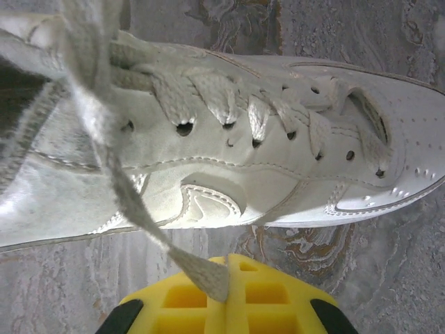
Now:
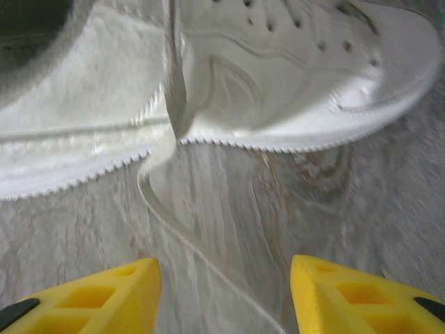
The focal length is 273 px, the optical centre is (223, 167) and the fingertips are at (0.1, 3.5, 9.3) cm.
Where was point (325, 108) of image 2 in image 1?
[320, 211]
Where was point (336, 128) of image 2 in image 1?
[332, 220]
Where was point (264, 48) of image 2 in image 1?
[246, 164]
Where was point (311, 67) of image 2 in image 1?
[304, 176]
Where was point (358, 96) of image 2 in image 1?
[359, 201]
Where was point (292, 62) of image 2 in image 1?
[281, 173]
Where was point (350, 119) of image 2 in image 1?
[349, 216]
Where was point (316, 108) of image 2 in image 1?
[309, 210]
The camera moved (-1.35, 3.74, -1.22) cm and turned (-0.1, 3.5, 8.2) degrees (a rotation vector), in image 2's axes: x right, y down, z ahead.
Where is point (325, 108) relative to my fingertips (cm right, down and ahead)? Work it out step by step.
Same point in image 1: (320, 211)
Lens distortion: small
With the camera's turn undone = (320, 211) rotated by (0.1, -3.5, -8.2) degrees = (307, 197)
Disparity in y = 197 − 108 = 89 px
Pixels from centre = 197 − 167 = 30 px
Depth = (focal length × move down − pixels from centre × move ahead) / disparity = (273 × 3.74 − 30 × (-1.22)) / 89 = (1021.02 − (-36.6)) / 89 = 1057.62 / 89 = 11.9 cm
Right of the camera = (x − centre x) × depth / focal length = (325 − 223) × 11.9 / 273 = 4.4 cm
Down from the camera = (y − centre y) × depth / focal length = (108 − 167) × 11.9 / 273 = -2.6 cm
From the fingertips = (right, down, depth) − fingertips = (4.4, -2.6, 11.9) − (0.1, 3.5, 9.3) = (4.3, -6.1, 2.6) cm
Is that point where the fingertips would close? no
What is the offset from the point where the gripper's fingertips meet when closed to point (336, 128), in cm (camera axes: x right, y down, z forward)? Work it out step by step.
Same point in image 1: (332, 220)
Lens distortion: small
With the camera's turn undone = (332, 220) rotated by (0.1, -3.5, -8.2) degrees = (319, 204)
Disparity in y = 204 − 128 = 76 px
Pixels from centre = 204 − 167 = 37 px
Depth = (focal length × move down − pixels from centre × move ahead) / disparity = (273 × 3.74 − 37 × (-1.22)) / 76 = (1021.02 − (-45.14)) / 76 = 1066.16 / 76 = 14.0 cm
Right of the camera = (x − centre x) × depth / focal length = (336 − 223) × 14.0 / 273 = 5.8 cm
Down from the camera = (y − centre y) × depth / focal length = (128 − 167) × 14.0 / 273 = -2.0 cm
From the fingertips = (right, down, depth) − fingertips = (5.8, -2.0, 14.0) − (0.1, 3.5, 9.3) = (5.7, -5.5, 4.7) cm
Is that point where the fingertips would close? no
